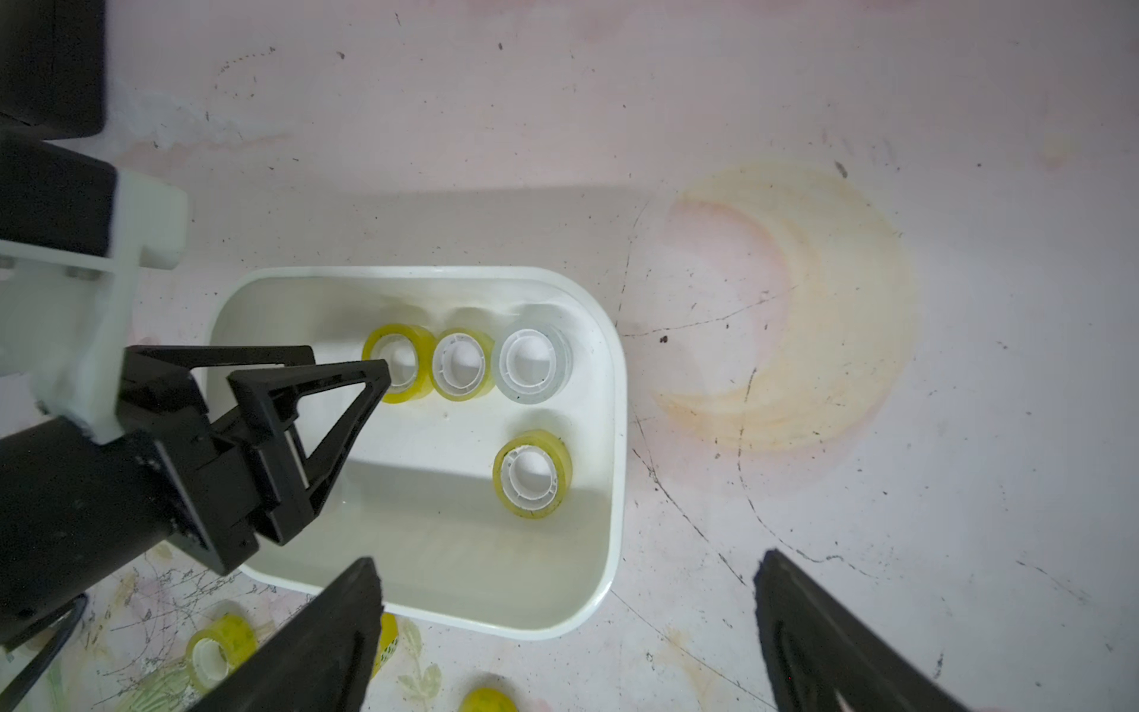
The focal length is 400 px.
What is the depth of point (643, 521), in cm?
24.0
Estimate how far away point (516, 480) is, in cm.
24.9
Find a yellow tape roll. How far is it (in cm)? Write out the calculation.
Pixel: (531, 463)
Edges: (498, 495), (568, 455)
Size in pixels = √((568 - 498)² + (495 - 455)²) = 81 px
Actual size ≈ 4.8 cm
Depth = focal length · actual size / size in pixels = 400 · 4.8 / 81 = 23.7 cm
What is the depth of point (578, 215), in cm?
24.6
